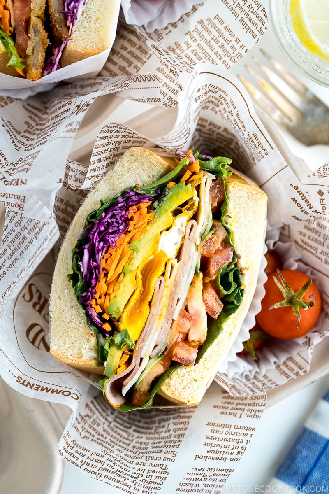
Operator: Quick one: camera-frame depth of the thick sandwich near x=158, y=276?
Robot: 278 millimeters
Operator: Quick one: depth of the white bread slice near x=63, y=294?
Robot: 290 millimeters
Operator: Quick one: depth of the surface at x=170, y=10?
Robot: 335 millimeters
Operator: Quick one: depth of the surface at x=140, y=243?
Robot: 277 millimeters
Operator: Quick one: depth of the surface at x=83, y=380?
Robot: 319 millimeters
